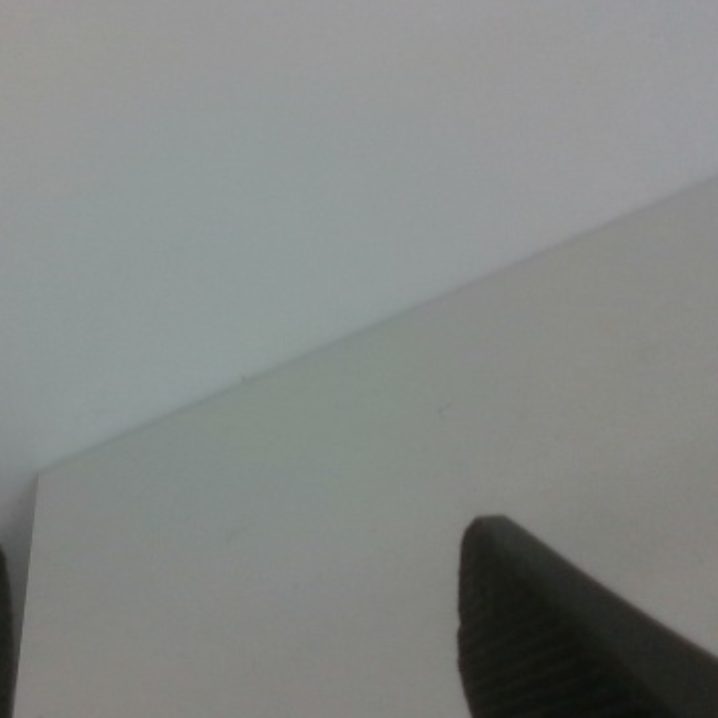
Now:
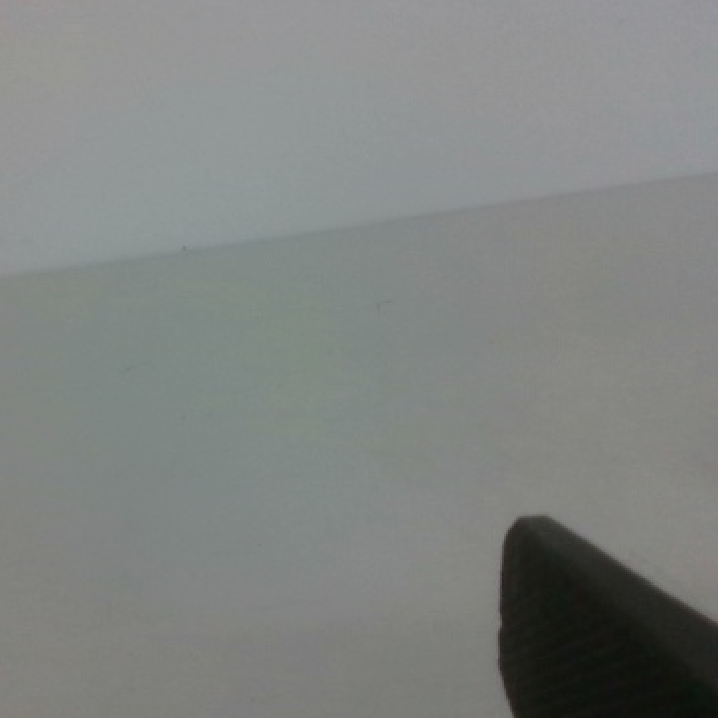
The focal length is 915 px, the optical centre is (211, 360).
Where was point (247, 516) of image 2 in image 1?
[388, 689]
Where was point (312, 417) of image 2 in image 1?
[416, 560]
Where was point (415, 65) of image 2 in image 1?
[413, 169]
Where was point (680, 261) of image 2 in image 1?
[712, 295]
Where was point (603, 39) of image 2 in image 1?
[583, 97]
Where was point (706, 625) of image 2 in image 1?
on the gripper
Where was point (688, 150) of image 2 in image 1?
[691, 167]
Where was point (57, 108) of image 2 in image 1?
[100, 297]
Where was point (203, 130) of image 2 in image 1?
[234, 277]
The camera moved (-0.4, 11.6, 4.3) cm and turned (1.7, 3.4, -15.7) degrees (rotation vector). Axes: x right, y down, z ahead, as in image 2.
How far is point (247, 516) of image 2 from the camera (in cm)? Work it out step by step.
Same point in image 1: (388, 689)
Lens distortion: small
With the camera's turn undone = (388, 689) rotated by (-1.7, -3.4, 15.7) degrees = (235, 746)
Parallax in y = 746 − 516 = 230 px
Pixels from centre = 746 − 360 = 386 px
Depth = (focal length × move down − pixels from centre × move ahead) / parallax = (915 × 11.6 − 386 × 4.3) / 230 = (10614 − 1659.8) / 230 = 8954.2 / 230 = 38.9 cm
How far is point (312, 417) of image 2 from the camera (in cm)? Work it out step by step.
Same point in image 1: (416, 560)
Lens distortion: small
With the camera's turn undone = (416, 560) rotated by (-1.7, -3.4, 15.7) degrees = (297, 627)
Parallax in y = 627 − 417 = 210 px
Pixels from centre = 627 − 360 = 267 px
Depth = (focal length × move down − pixels from centre × move ahead) / parallax = (915 × 11.6 − 267 × 4.3) / 210 = (10614 − 1148.1) / 210 = 9465.9 / 210 = 45.1 cm
